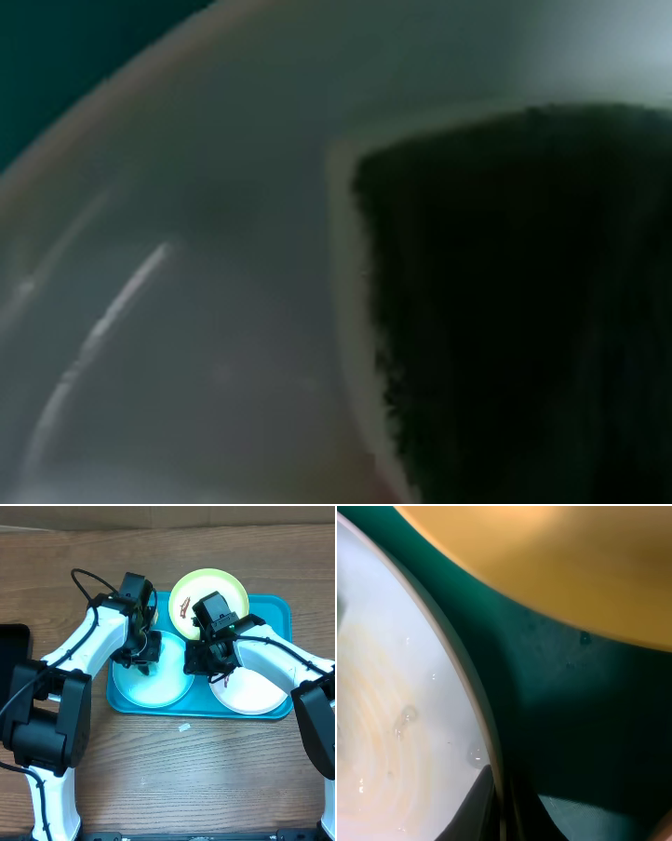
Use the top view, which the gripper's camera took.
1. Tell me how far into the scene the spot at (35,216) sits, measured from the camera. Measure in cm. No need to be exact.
Roughly 9 cm.
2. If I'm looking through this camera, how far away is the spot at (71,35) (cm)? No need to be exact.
It's roughly 9 cm from the lens.
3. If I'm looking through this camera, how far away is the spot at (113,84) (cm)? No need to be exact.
The camera is 9 cm from the spot at (113,84).
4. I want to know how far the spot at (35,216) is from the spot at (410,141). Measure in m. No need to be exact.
Somewhere around 0.03 m.
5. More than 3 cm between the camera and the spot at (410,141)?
Yep.
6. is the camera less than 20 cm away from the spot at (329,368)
Yep.
